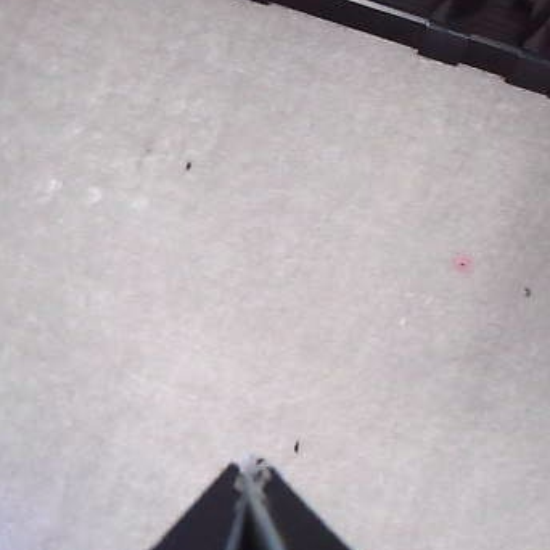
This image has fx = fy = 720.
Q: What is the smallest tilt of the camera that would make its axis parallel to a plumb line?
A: ~11°
